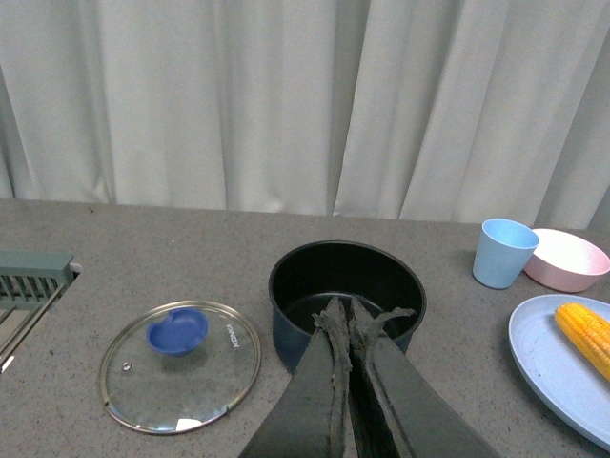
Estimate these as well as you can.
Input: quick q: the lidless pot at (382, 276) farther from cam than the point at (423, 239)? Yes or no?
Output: no
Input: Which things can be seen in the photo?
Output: A black pot, a glass lid with a blue knob, a light blue cup, a pink bowl, a yellow corn cob on a pale plate, part of a gray-green rack, a curtain and gripper fingers.
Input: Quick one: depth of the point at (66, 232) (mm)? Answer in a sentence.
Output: The point at (66, 232) appears at a camera distance of 619 mm.
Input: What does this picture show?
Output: A gripper reaches toward a black pot on a speckled gray-brown surface, with a glass lid, a blue cup, a pink bowl, a plate holding a toy corn cob and a dish rack around it, and a pale curtain behind.
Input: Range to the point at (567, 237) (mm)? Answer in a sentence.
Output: As far as I can tell, the point at (567, 237) is 620 mm from the camera.
